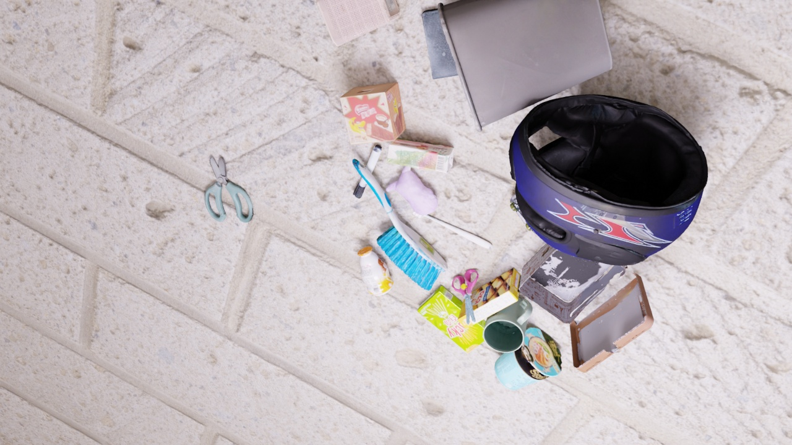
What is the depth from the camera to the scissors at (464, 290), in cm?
117.8
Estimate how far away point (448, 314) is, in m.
1.26
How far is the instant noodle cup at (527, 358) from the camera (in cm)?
123.0
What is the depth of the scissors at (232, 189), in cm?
131.4
